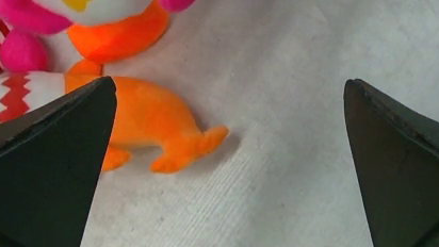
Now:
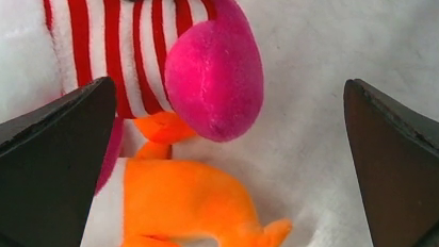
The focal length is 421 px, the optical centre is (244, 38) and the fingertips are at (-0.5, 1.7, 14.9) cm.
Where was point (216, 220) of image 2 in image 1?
[160, 128]
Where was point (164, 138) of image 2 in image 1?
[101, 57]
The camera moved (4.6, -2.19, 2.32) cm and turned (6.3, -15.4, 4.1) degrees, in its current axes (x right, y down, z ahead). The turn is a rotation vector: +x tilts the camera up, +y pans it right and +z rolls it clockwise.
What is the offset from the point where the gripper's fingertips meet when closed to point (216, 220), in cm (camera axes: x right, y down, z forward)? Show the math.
Same point in image 1: (160, 128)
Lens distortion: small
With the camera's turn undone = (160, 128) rotated by (-6.3, 15.4, -4.1) degrees = (282, 178)
Shift in x = 282 − 216 = 66 px
Pixels from centre = 282 − 244 = 38 px
Depth = (focal length × move right − pixels from centre × move ahead) / shift = (421 × 4.6 − 38 × 2.32) / 66 = (1936.6 − 88.16) / 66 = 1848.44 / 66 = 28.0 cm
Right of the camera = (x − centre x) × depth / focal length = (216 − 244) × 28.0 / 421 = -1.9 cm
Down from the camera = (y − centre y) × depth / focal length = (220 − 38) × 28.0 / 421 = 12.1 cm
Offset = (right, down, depth) − fingertips = (-1.9, 12.1, 28.0) − (-0.5, 1.7, 14.9) = (-1.4, 10.4, 13.1) cm
Between the fingers? no
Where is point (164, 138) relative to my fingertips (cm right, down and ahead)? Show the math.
Same point in image 1: (101, 57)
Lens distortion: small
With the camera's turn undone = (101, 57) rotated by (-6.3, 15.4, -4.1) degrees = (222, 108)
Shift in x = 222 − 164 = 58 px
Pixels from centre = 222 − 244 = -22 px
Depth = (focal length × move right − pixels from centre × move ahead) / shift = (421 × 4.6 − (-22) × 2.32) / 58 = (1936.6 − (-51.04)) / 58 = 1987.64 / 58 = 34.3 cm
Right of the camera = (x − centre x) × depth / focal length = (164 − 244) × 34.3 / 421 = -6.5 cm
Down from the camera = (y − centre y) × depth / focal length = (138 − 38) × 34.3 / 421 = 8.1 cm
Offset = (right, down, depth) − fingertips = (-6.5, 8.1, 34.3) − (-0.5, 1.7, 14.9) = (-6.0, 6.4, 19.4) cm
Between the fingers? no
